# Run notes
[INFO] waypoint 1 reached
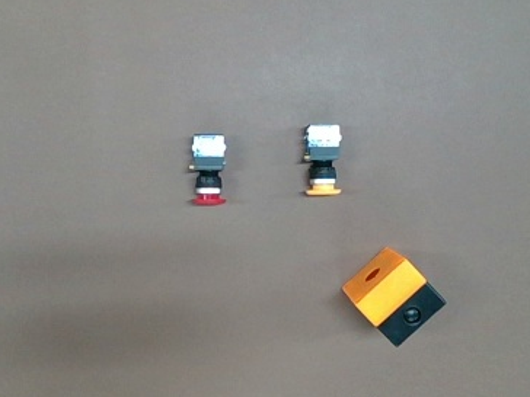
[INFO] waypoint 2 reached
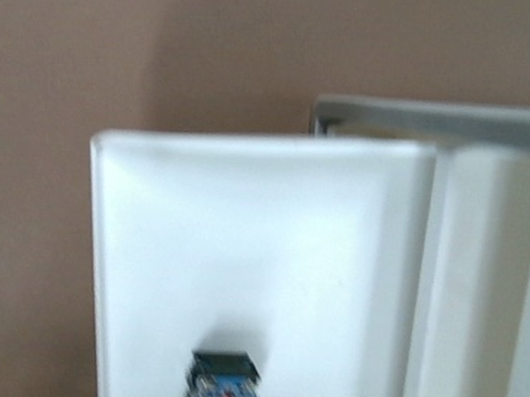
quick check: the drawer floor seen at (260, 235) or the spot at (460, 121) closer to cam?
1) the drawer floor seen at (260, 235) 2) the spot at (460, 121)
2

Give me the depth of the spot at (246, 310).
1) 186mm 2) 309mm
2

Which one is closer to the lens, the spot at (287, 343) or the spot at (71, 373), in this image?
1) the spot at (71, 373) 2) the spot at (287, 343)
2

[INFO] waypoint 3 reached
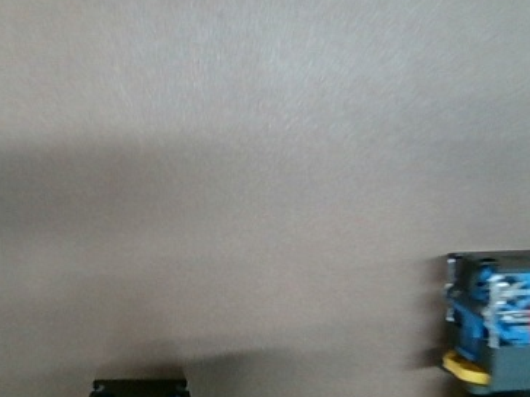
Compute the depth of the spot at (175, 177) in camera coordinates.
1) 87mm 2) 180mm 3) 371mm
2

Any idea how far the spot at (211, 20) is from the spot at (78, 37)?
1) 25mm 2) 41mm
2

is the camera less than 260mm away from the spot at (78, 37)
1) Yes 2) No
1

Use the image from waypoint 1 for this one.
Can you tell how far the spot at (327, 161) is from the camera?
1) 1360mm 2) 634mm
2

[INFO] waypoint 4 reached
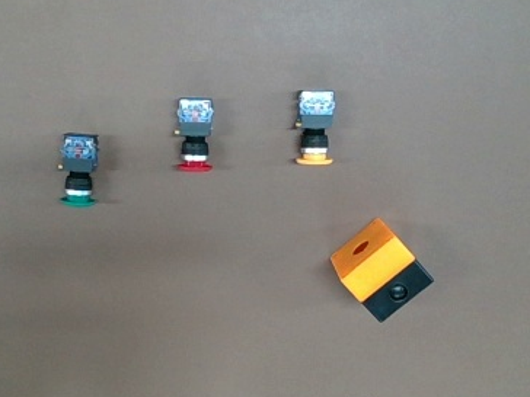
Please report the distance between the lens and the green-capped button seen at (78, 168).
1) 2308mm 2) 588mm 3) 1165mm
2

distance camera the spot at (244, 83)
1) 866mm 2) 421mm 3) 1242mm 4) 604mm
4

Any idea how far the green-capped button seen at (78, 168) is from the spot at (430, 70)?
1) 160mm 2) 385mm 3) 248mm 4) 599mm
2

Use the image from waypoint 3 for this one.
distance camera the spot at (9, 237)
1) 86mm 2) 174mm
2

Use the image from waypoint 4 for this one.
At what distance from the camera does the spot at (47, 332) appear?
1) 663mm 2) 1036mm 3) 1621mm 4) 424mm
1

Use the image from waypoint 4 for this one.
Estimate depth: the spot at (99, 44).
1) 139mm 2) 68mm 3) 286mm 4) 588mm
4

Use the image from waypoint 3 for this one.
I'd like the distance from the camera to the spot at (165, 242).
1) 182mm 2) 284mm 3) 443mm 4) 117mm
1

